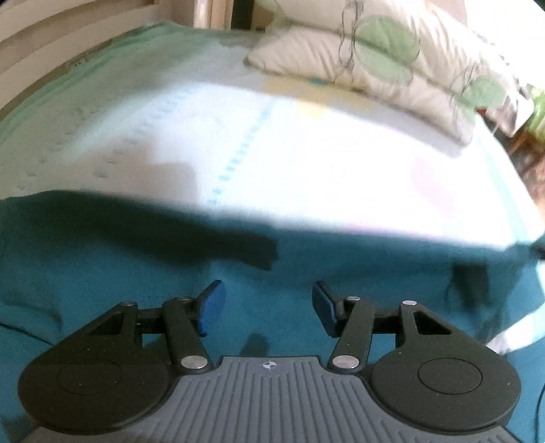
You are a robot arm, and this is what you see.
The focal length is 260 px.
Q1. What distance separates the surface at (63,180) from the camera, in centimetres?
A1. 24.6 cm

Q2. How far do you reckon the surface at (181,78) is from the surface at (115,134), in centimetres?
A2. 20.4 cm

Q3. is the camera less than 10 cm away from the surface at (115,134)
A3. no

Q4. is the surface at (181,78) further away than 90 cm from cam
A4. no

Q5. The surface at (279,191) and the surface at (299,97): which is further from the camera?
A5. the surface at (299,97)

